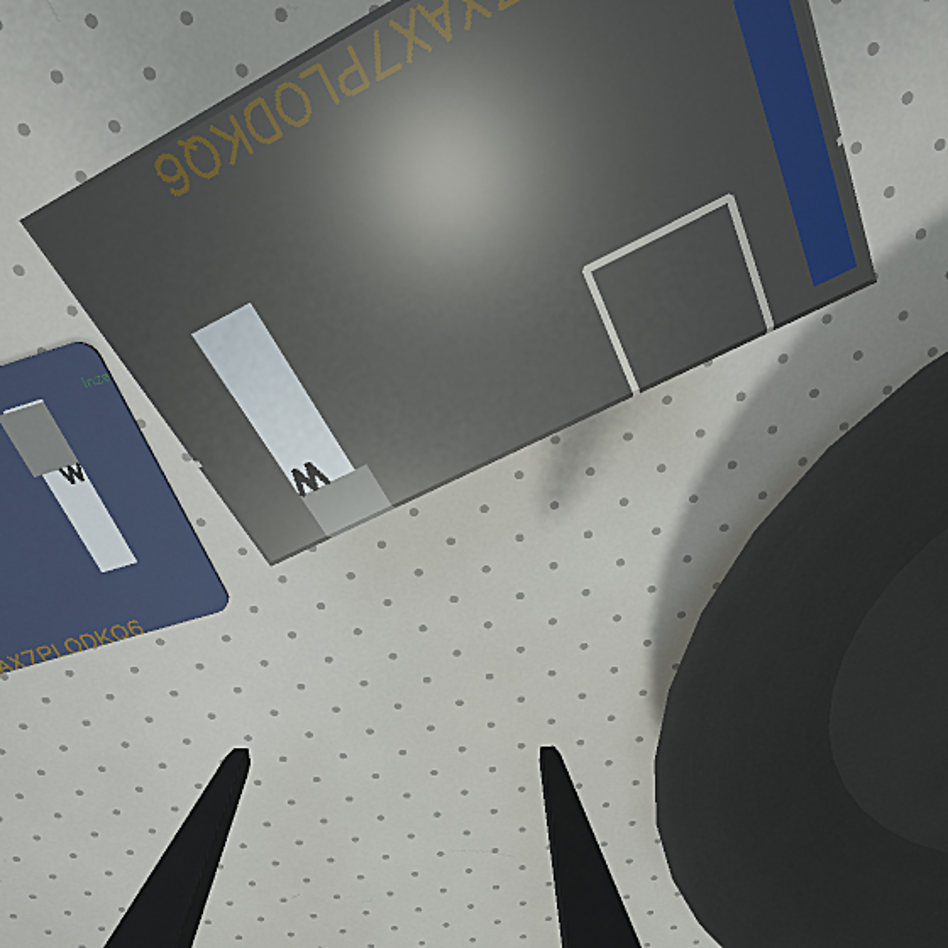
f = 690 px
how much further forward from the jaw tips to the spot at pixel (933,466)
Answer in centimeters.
~2.5 centimeters.
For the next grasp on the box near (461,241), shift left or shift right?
Right.
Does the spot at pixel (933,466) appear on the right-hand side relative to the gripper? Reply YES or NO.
YES.
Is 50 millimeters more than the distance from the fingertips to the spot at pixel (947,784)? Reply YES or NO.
NO.
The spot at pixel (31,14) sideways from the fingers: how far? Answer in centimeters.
Left by 4.7 centimeters.
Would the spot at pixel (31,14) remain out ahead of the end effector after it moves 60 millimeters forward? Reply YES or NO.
NO.
